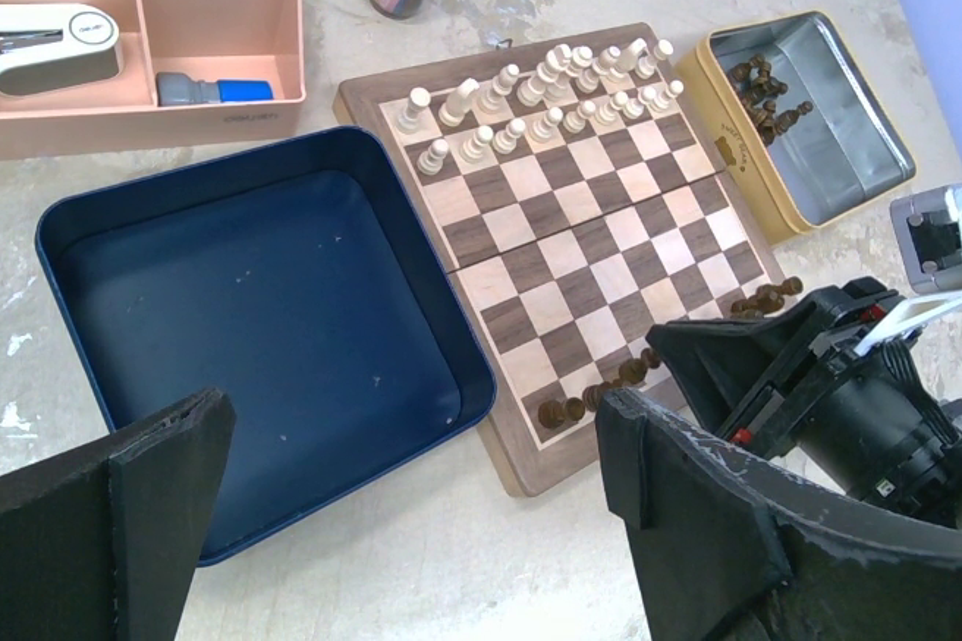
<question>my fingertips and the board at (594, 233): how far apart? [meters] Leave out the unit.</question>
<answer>0.319</answer>
